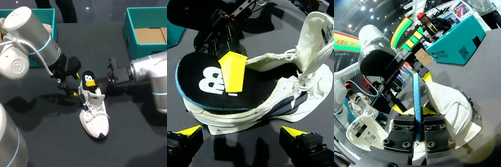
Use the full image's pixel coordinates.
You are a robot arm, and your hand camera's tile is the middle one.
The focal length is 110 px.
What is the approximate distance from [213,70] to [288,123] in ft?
0.544

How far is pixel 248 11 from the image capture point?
123 millimetres

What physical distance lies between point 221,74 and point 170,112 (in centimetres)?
17.9

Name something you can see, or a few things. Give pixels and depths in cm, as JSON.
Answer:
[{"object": "shoe", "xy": [300, 100], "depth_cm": 14.8}]

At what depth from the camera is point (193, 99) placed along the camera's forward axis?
77 mm

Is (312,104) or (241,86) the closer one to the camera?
(241,86)

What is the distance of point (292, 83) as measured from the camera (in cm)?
11.4

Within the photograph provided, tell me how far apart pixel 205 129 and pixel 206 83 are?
0.126 m

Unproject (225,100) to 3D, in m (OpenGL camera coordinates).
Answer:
(-0.023, -0.016, -0.095)

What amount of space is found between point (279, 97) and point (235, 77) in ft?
0.166

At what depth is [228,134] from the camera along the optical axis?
6.86 inches

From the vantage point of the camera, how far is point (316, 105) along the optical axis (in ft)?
0.562

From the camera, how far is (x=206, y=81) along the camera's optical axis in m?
0.093

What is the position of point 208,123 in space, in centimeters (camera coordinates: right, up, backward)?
(-5.0, -4.8, -11.7)

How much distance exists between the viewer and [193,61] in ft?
0.301

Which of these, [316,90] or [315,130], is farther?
[315,130]

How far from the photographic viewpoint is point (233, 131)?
172 millimetres

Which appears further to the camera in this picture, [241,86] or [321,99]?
[321,99]
